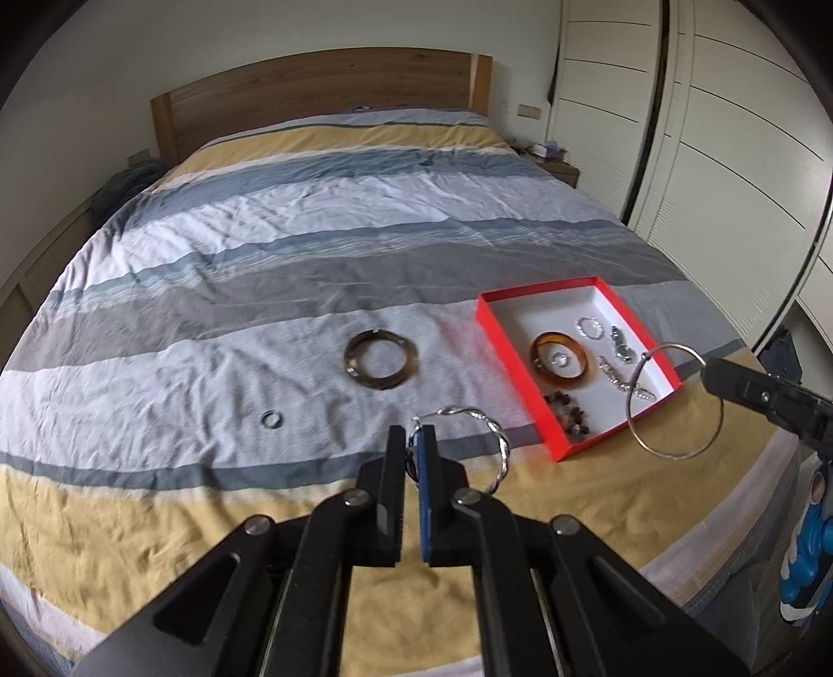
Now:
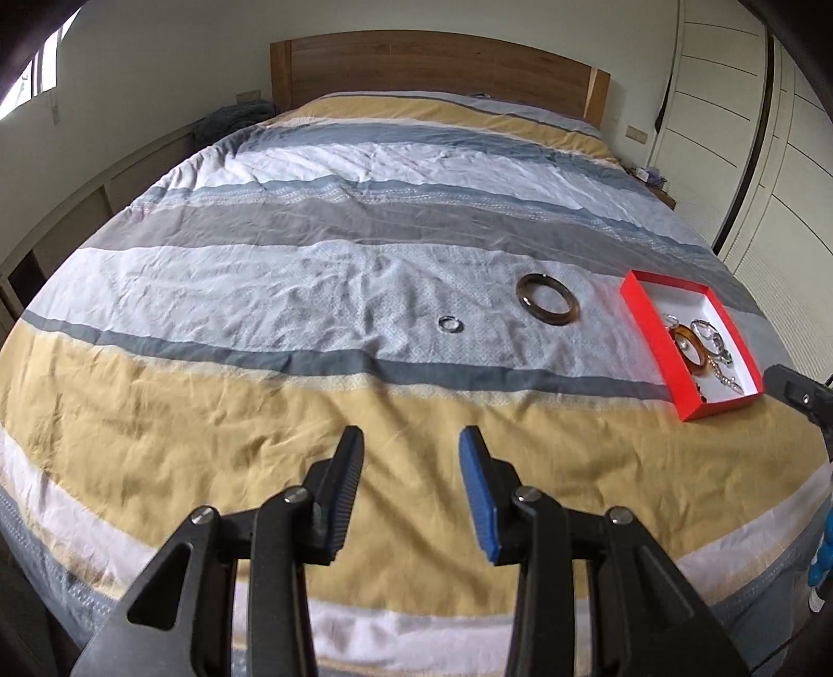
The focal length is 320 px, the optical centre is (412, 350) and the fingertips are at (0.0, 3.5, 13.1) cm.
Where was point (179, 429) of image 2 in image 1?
[100, 546]
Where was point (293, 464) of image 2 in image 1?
[169, 569]
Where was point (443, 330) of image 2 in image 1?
[265, 428]
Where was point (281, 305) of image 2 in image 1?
[143, 425]
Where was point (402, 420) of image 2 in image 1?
[234, 524]
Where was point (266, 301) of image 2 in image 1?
[134, 422]
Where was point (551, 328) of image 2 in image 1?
[382, 394]
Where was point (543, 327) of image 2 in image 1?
[372, 396]
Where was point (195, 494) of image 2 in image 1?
[122, 596]
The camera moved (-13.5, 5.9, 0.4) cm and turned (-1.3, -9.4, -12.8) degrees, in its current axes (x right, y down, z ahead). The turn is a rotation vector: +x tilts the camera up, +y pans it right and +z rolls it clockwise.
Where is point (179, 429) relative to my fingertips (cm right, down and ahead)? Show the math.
Match in image 1: (100, 546)
Lens distortion: too large to triangulate
Estimated depth ≈ 20.9 cm
Right of the camera ≈ -19.4 cm
Down from the camera ≈ 6.6 cm
From the fingertips = (right, down, depth) − fingertips = (-19.4, 6.6, 20.9) − (0.0, 3.5, 13.1) = (-19.4, 3.1, 7.8) cm
Between the fingers? no
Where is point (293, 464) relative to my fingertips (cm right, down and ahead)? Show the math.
Match in image 1: (169, 569)
Lens distortion: too large to triangulate
Estimated depth ≈ 20.3 cm
Right of the camera ≈ -8.3 cm
Down from the camera ≈ 7.9 cm
From the fingertips = (right, down, depth) − fingertips = (-8.3, 7.9, 20.3) − (0.0, 3.5, 13.1) = (-8.3, 4.4, 7.2) cm
Between the fingers? no
